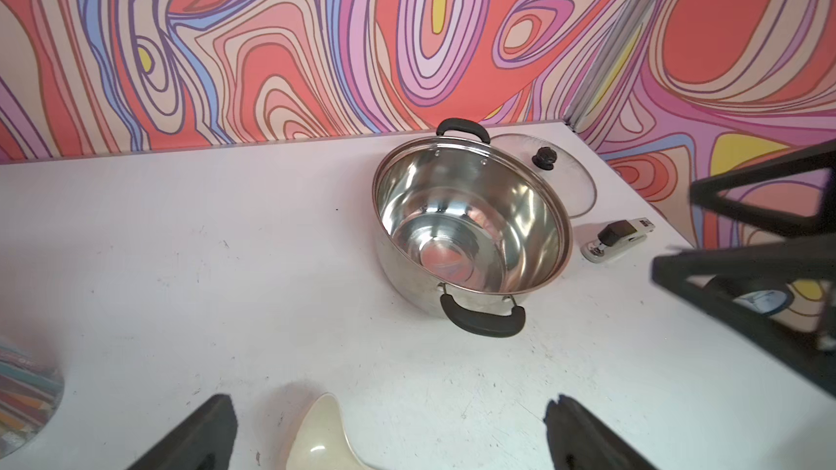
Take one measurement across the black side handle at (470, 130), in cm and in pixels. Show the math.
Physical size ≈ 8.0 cm
Opposite edges: (439, 125), (488, 133)
Apparent size = √((488 − 439)² + (133 − 125)²) = 50 px
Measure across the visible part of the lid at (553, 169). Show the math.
Physical size ≈ 23.6 cm
Opposite edges: (513, 133), (593, 206)
Apparent size = √((593 − 513)² + (206 − 133)²) = 108 px
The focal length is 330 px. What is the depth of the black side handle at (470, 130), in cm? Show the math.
Depth = focal length × physical size ÷ apparent size = 330 × 8.0 ÷ 50 = 52.8 cm
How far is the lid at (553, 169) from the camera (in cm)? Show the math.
Depth = focal length × physical size ÷ apparent size = 330 × 23.6 ÷ 108 = 72.1 cm
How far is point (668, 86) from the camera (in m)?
0.680
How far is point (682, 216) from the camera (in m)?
0.688
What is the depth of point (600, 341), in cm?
45.7
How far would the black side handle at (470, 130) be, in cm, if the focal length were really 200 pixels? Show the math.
Depth = focal length × physical size ÷ apparent size = 200 × 8.0 ÷ 50 = 32.0 cm
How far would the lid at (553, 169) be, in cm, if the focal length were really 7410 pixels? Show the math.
Depth = focal length × physical size ÷ apparent size = 7410 × 23.6 ÷ 108 = 1619.2 cm
